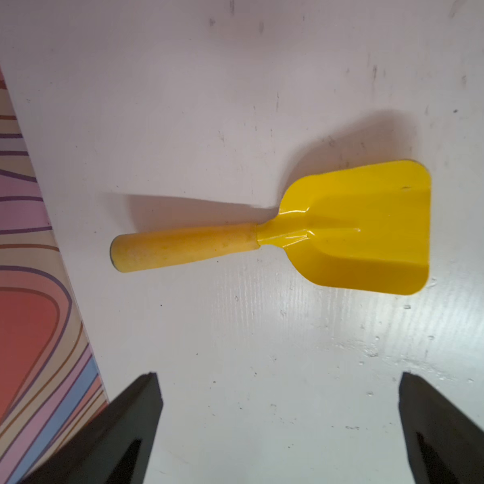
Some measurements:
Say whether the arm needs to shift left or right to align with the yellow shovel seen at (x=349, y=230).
Going by the photo, right.

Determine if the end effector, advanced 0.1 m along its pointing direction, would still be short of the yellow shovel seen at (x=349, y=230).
no

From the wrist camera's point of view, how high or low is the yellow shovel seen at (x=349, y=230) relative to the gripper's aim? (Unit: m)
A correction of 0.019 m up.

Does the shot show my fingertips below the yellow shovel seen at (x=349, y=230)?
Yes.

